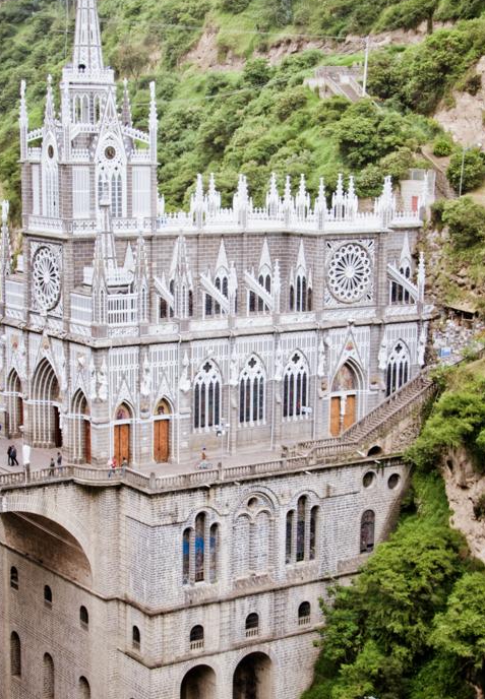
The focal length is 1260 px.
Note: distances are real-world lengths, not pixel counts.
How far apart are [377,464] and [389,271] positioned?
11269 millimetres

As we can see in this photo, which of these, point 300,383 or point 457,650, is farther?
point 300,383

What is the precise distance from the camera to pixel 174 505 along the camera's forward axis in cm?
5598

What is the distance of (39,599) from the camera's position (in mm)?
61681

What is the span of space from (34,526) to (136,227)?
15.1m

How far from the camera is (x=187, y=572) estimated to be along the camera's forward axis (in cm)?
5703

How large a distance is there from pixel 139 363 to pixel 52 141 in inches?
448

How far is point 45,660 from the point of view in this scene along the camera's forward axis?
61.8m

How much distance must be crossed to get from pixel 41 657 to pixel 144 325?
17.3 m

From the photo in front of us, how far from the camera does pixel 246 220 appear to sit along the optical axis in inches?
2490

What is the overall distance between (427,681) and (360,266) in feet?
71.7

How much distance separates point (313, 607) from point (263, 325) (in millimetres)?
13986

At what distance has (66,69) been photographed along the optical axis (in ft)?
201

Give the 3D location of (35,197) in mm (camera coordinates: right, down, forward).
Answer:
(-10137, -7429, 61537)

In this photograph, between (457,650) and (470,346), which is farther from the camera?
(470,346)

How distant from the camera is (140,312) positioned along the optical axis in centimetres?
5862

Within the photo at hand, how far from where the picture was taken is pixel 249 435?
6380 cm

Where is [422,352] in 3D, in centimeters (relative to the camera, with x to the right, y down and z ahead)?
(978, 14, 6848)

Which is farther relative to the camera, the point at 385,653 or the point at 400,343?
the point at 400,343

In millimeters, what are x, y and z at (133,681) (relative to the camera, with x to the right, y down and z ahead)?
(-4888, 14912, 56931)

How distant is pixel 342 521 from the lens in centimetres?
6158
